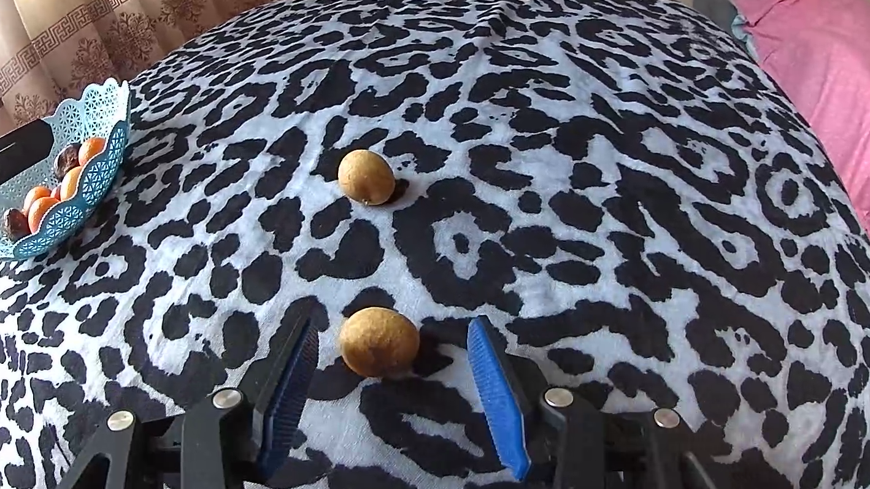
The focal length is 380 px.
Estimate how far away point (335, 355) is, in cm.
14.4
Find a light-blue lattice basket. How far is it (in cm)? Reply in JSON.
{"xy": [101, 113], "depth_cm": 30.0}
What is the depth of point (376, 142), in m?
0.223
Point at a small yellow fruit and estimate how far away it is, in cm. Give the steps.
Pixel: (377, 340)
Opposite edges: (338, 342), (419, 342)
Span in pixels = 419 - 338 = 81 px
Actual span ≈ 2.8 cm
Distance from the camera = focal length · actual span / span in pixels = 380 · 2.8 / 81 = 13.1 cm
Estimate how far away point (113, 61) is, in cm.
60.4
